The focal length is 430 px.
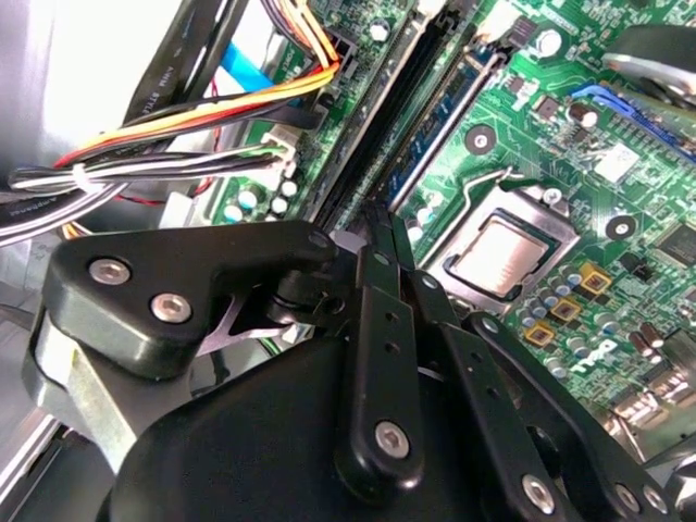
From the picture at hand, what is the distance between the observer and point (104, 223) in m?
0.213

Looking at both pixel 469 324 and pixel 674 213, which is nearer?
pixel 469 324

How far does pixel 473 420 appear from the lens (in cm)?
7.9

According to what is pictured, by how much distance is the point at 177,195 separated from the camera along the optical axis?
192mm

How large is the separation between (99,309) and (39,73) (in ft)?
0.550

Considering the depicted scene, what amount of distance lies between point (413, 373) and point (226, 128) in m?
0.138

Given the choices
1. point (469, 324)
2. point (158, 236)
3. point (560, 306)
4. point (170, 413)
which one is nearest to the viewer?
point (170, 413)

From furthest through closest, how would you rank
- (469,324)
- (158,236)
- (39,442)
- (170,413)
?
(39,442) > (469,324) > (158,236) > (170,413)

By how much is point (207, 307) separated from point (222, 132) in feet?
0.399

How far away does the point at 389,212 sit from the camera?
0.551ft

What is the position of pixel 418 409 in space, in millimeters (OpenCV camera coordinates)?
(12, 26, 73)

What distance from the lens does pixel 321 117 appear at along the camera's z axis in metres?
0.141

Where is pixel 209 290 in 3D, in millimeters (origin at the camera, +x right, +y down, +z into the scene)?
(-26, 6, 82)

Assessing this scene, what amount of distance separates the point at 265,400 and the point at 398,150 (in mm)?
121

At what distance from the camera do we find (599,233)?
0.606 feet

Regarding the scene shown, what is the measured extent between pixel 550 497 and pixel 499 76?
137 mm

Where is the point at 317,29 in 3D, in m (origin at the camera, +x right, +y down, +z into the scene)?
(-0.008, -0.062, 0.117)

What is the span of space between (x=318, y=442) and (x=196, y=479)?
0.020 metres

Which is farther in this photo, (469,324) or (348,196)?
(348,196)

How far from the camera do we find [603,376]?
230 millimetres

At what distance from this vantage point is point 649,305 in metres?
0.203

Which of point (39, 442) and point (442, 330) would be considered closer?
point (442, 330)

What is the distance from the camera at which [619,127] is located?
161mm
